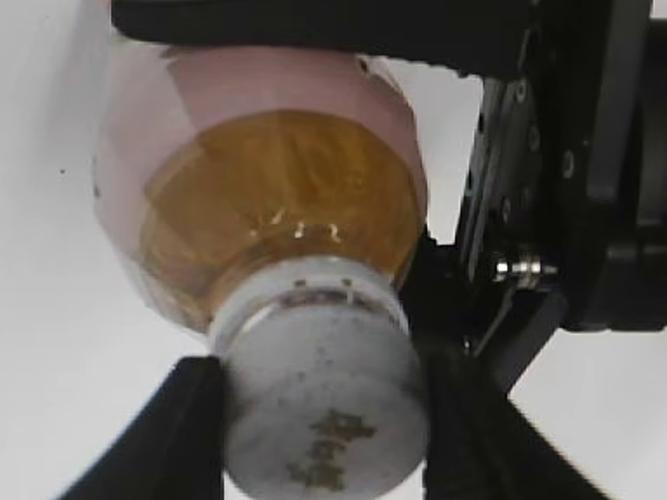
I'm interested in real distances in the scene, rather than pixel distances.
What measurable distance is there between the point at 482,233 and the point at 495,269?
0.075ft

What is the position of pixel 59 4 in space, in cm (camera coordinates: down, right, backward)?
(-8.4, -9.4, -29.4)

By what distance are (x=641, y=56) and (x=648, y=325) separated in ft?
0.166

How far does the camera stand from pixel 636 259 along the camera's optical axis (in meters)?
0.150

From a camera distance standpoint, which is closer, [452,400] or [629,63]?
[452,400]

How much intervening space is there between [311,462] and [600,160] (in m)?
0.079

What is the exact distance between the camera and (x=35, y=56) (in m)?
0.302

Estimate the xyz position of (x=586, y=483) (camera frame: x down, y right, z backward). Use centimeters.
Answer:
(2.4, 2.6, -8.7)

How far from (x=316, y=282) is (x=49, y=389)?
29.7 cm

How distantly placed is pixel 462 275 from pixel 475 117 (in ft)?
0.565

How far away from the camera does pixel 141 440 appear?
94 millimetres

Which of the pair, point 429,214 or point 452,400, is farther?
point 429,214

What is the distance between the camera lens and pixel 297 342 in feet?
0.362

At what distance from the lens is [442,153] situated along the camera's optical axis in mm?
366

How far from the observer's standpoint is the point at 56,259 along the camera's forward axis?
0.350 m

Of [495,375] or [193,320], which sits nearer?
[193,320]

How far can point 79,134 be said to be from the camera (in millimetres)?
322

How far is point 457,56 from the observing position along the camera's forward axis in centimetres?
14.3

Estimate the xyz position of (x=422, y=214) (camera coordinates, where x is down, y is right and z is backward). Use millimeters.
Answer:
(-7, 17, -165)

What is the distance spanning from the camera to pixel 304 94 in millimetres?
144

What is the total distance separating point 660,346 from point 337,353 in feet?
1.325

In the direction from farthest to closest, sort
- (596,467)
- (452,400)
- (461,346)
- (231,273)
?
(596,467) > (461,346) > (231,273) > (452,400)

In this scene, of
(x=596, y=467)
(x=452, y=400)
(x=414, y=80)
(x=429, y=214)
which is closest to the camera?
(x=452, y=400)
